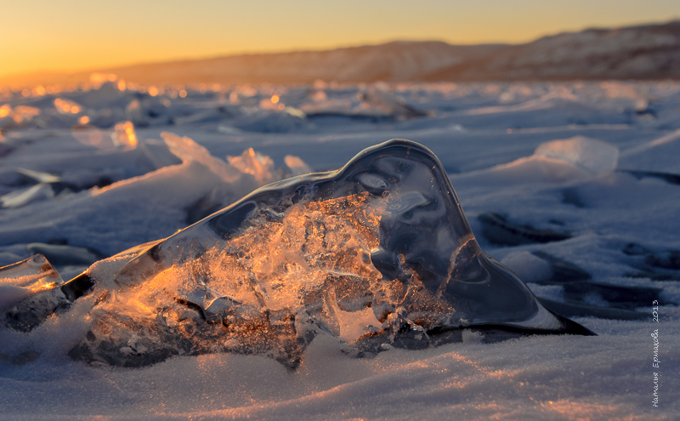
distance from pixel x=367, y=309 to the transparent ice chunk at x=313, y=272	7.2 cm
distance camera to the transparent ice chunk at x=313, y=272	62.6 cm
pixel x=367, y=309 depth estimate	62.7 cm
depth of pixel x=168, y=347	62.5 cm
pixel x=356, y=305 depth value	62.7 cm
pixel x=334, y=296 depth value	62.8 cm
